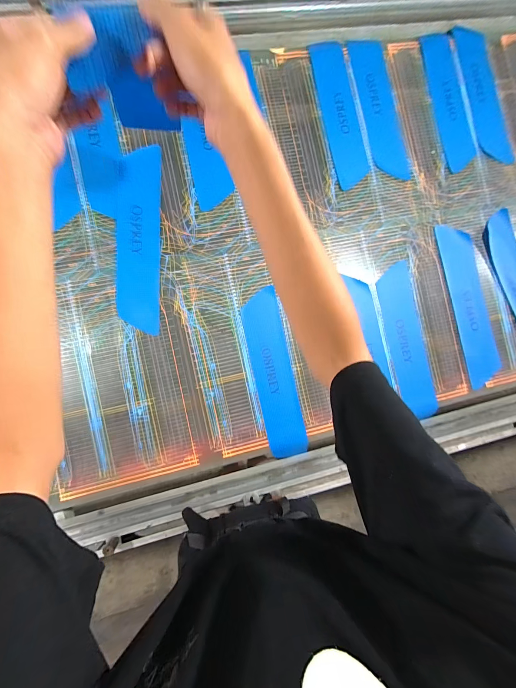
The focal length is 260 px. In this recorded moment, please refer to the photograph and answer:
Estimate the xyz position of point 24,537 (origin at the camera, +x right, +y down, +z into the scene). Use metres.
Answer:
(-0.163, 0.135, 0.180)

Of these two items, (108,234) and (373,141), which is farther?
(373,141)

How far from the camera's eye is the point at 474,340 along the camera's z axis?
0.80 m

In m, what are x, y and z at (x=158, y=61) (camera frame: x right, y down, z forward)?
(-0.094, -0.268, 0.245)

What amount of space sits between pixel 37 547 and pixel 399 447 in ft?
0.93

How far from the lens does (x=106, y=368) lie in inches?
25.31

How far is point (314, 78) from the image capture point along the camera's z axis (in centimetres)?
75.4

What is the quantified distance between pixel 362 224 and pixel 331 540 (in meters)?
0.77

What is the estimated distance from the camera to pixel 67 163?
2.173 ft

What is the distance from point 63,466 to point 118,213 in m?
0.65

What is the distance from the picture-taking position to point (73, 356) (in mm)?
640

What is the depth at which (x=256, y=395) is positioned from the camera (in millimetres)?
693

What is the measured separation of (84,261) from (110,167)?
261mm

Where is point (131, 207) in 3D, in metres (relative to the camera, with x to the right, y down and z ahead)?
(-0.333, -0.359, 0.680)

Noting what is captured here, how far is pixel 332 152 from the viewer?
2.483 feet

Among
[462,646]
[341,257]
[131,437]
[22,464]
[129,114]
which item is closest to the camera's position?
[462,646]

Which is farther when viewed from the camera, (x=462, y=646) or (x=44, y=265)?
(x=44, y=265)

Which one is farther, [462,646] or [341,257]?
[341,257]

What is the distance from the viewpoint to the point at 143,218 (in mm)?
681

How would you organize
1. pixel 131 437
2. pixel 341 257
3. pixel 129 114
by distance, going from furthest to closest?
pixel 341 257 → pixel 131 437 → pixel 129 114

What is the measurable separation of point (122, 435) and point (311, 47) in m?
1.22

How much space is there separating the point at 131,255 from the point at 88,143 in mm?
316

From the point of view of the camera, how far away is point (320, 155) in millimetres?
751
